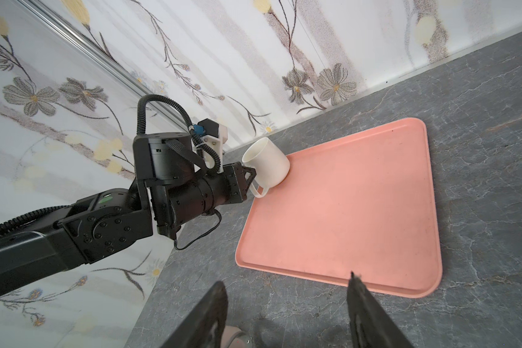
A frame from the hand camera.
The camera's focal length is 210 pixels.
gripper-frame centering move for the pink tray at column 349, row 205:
4 in to the right / 5 in down
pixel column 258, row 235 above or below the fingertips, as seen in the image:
Above
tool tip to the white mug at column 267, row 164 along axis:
14 in
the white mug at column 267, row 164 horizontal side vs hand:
Left
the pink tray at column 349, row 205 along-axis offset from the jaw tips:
9 in
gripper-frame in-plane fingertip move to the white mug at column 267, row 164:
1 in to the left / 4 in down
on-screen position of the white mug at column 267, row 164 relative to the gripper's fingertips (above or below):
Above
